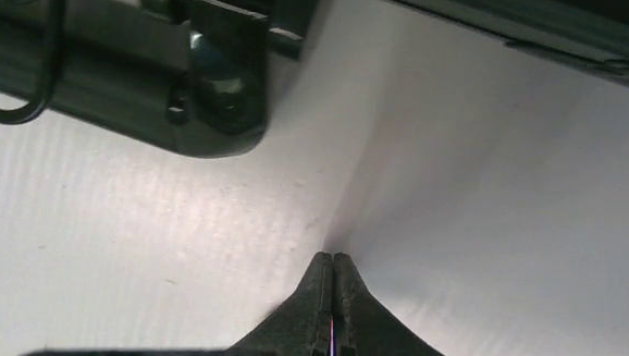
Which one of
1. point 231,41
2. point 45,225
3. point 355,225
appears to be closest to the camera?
point 231,41

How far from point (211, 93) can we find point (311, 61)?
0.111 feet

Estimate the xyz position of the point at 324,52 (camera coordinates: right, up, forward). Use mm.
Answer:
(3, 35, 134)

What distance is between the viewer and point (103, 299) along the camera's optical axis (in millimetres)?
170

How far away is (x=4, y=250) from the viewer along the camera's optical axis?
0.17 metres

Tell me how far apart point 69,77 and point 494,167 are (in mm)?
117

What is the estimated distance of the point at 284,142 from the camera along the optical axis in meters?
0.14

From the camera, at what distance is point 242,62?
0.341ft

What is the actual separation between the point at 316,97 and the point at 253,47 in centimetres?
4.2

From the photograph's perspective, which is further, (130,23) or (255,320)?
(255,320)

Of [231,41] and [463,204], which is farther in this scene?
[463,204]

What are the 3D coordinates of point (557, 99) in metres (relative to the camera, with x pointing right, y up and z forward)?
(0.066, 0.021, 0.125)

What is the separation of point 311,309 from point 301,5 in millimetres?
58

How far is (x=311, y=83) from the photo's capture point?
13.7cm

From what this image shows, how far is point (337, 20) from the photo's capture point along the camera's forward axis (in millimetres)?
132

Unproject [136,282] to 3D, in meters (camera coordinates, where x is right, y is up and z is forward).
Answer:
(-0.062, -0.037, 0.165)

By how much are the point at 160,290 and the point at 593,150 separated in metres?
0.14

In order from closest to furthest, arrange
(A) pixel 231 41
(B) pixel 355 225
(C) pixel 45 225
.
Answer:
1. (A) pixel 231 41
2. (B) pixel 355 225
3. (C) pixel 45 225

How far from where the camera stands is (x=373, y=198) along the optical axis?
0.467 ft

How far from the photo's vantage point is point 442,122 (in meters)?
0.13

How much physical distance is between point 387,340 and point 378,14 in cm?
8.8

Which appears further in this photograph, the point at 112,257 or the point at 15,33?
the point at 112,257

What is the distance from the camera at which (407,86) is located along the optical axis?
0.435ft
